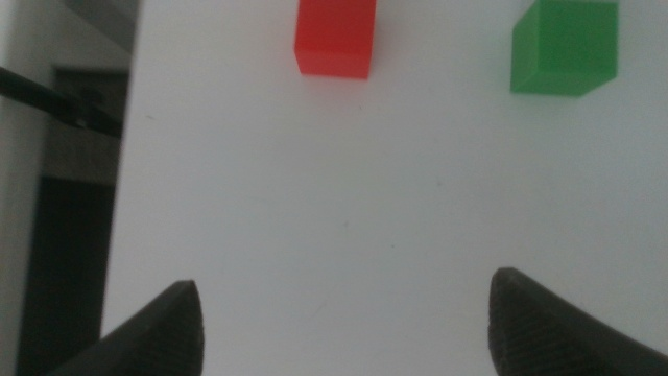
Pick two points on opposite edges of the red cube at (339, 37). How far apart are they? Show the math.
Actual size ≈ 4.7 cm
Endpoints: (296, 34), (373, 40)
Apparent size = √((373 − 296)² + (40 − 34)²) = 77 px
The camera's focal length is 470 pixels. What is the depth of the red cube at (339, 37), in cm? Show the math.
Distance = focal length × actual size / apparent size = 470 × 4.7 / 77 = 28.7 cm
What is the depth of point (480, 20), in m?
0.34
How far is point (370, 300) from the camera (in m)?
0.33
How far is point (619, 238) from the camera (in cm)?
32.8
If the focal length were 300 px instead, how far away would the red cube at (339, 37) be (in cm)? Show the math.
Distance = focal length × actual size / apparent size = 300 × 4.7 / 77 = 18.3 cm
